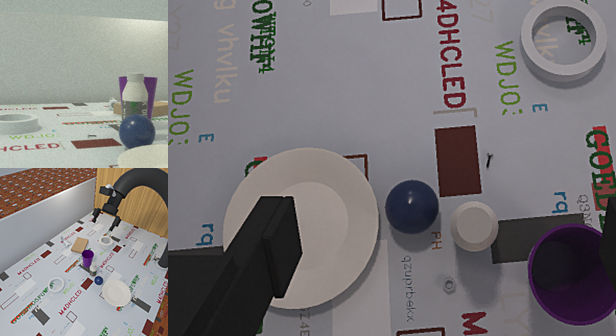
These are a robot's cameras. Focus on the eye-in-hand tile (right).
(1) Euclidean distance, fingertips → the bottle?
Solution: 27.3 centimeters.
(2) Euclidean distance, fingertips → the ball?
Solution: 34.1 centimeters.
(3) Euclidean distance, fingertips → the plate?
Solution: 42.0 centimeters.
(4) Euclidean distance, fingertips → the nut?
Solution: 38.9 centimeters.
